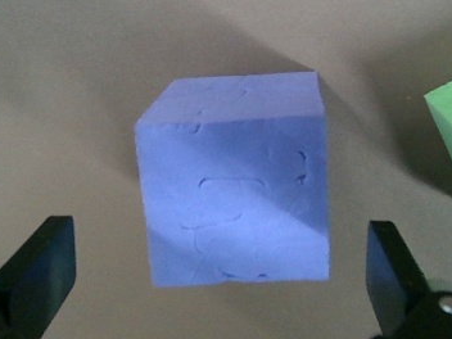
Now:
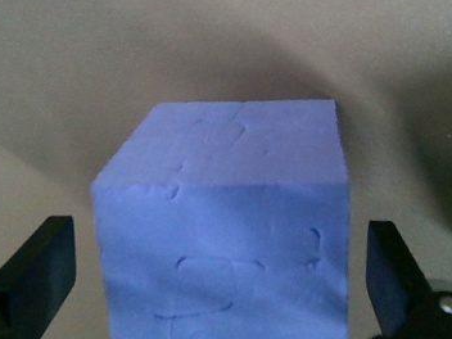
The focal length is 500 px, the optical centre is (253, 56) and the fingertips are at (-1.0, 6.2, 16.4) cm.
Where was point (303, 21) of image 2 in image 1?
[289, 9]
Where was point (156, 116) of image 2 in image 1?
[175, 86]
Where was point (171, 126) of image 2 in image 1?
[188, 91]
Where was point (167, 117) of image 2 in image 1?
[184, 86]
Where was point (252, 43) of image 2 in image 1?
[248, 29]
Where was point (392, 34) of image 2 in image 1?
[359, 17]
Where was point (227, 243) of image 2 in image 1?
[237, 166]
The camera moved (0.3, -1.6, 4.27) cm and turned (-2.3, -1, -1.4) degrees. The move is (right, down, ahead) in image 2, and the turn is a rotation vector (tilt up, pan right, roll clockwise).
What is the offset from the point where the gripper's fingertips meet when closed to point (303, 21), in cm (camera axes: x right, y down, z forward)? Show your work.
Same point in image 1: (289, 9)
Lens distortion: small
Corrected for the turn = (289, 9) rotated by (2.3, 1, 1.4) degrees = (299, -10)
Parallax in y = -10 - 21 = -31 px
Pixels from centre = -10 - 56 = -66 px
Depth = (focal length × move down - pixels from centre × move ahead) / parallax = (500 × (-1.6) - (-66) × 4.27) / (-31) = (-800 - (-281.82)) / (-31) = -518.18 / (-31) = 16.7 cm
Right of the camera = (x - centre x) × depth / focal length = (303 - 253) × 16.7 / 500 = 1.7 cm
Down from the camera = (y - centre y) × depth / focal length = (21 - 56) × 16.7 / 500 = -1.2 cm
Offset = (right, down, depth) - fingertips = (1.7, -1.2, 16.7) - (-1.0, 6.2, 16.4) = (2.7, -7.4, 0.3) cm
Between the fingers? no
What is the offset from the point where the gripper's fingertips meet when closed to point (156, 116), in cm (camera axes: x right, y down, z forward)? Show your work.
Same point in image 1: (175, 86)
Lens distortion: small
Corrected for the turn = (175, 86) rotated by (2.3, 1, 1.4) degrees = (184, 64)
Parallax in y = 64 - 116 = -52 px
Pixels from centre = 64 - 56 = 8 px
Depth = (focal length × move down - pixels from centre × move ahead) / parallax = (500 × (-1.6) - 8 × 4.27) / (-52) = (-800 - 34.16) / (-52) = -834.16 / (-52) = 16.0 cm
Right of the camera = (x - centre x) × depth / focal length = (156 - 253) × 16.0 / 500 = -3.1 cm
Down from the camera = (y - centre y) × depth / focal length = (116 - 56) × 16.0 / 500 = 1.9 cm
Offset = (right, down, depth) - fingertips = (-3.1, 1.9, 16.0) - (-1.0, 6.2, 16.4) = (-2.1, -4.3, -0.4) cm
Between the fingers? no
